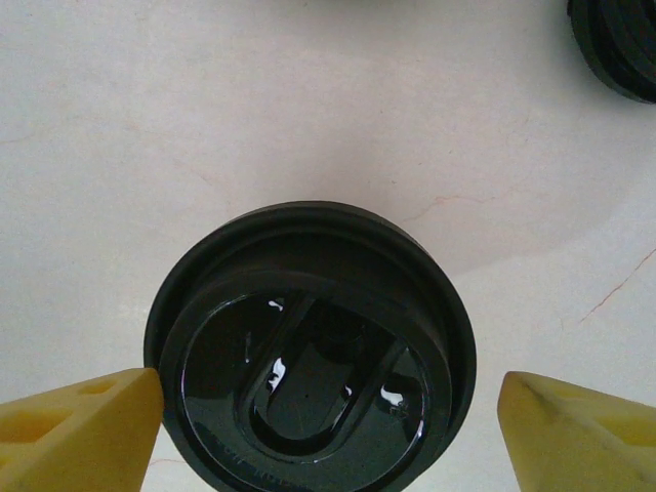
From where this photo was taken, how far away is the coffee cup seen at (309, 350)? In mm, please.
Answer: 87 millimetres.
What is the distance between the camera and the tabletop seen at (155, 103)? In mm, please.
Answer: 199 millimetres.
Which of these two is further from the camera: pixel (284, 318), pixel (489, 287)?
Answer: Pixel (489, 287).
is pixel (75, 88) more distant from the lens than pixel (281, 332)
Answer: Yes.
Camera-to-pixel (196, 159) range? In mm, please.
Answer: 204 millimetres.
